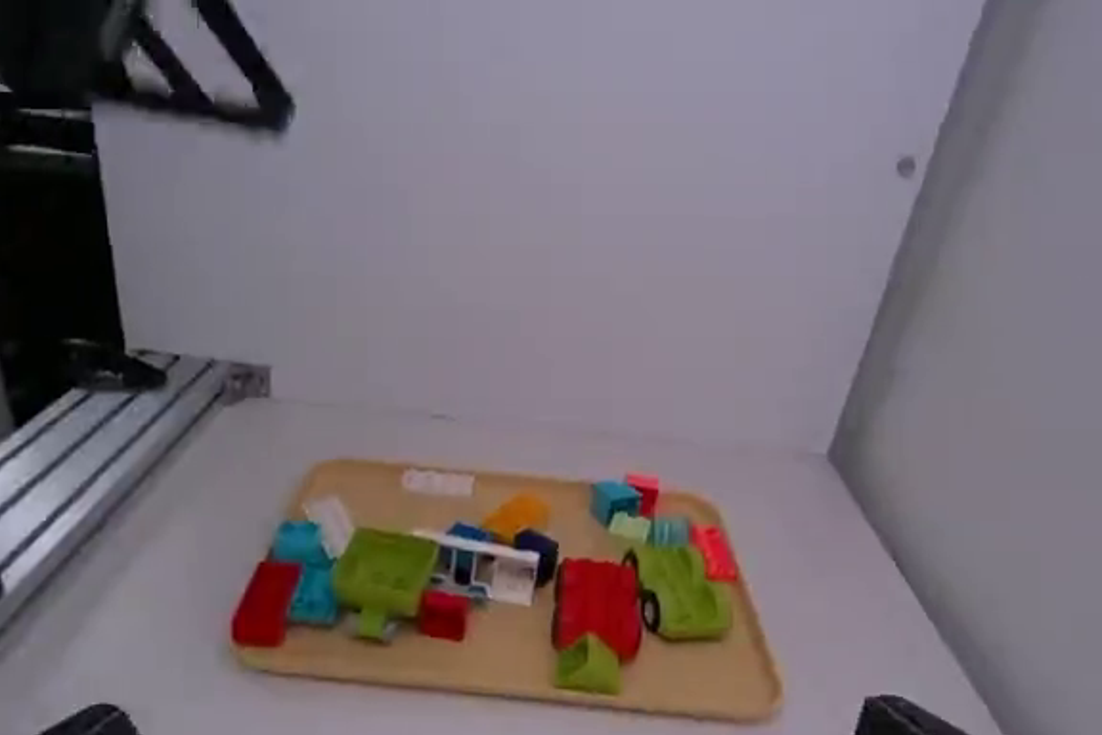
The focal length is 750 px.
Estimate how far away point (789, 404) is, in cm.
80.6
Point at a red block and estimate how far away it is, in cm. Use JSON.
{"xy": [257, 626], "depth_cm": 50.1}
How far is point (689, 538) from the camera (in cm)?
64.4
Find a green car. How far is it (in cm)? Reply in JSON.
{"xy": [683, 607], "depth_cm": 55.1}
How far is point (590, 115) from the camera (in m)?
0.678
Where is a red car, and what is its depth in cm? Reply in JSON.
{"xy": [594, 592], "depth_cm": 54.9}
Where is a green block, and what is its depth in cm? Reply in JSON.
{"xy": [590, 668], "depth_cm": 48.7}
